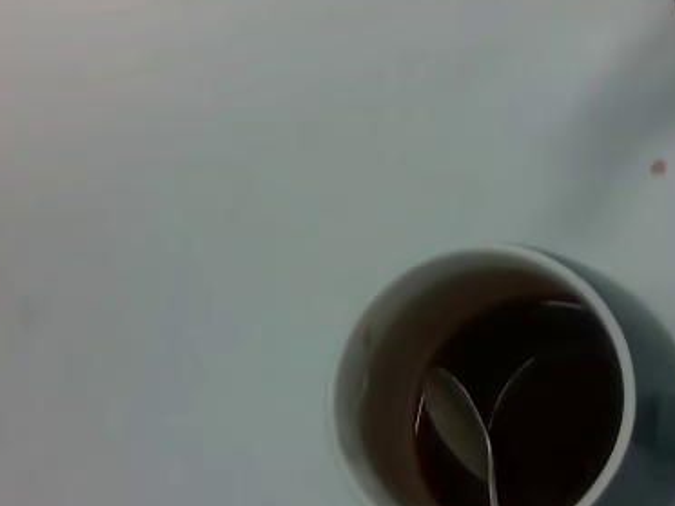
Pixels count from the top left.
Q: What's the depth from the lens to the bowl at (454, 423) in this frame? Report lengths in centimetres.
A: The bowl at (454, 423) sits about 36 cm away.
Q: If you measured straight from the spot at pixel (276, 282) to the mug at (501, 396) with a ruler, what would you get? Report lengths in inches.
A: 4 in
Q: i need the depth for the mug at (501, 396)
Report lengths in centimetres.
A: Somewhere near 35 cm.
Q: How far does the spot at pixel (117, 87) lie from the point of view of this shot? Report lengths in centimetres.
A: That's 45 cm.
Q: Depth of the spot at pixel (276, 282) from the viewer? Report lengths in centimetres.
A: It's about 40 cm away.
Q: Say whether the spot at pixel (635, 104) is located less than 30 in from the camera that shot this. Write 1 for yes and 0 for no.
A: 1
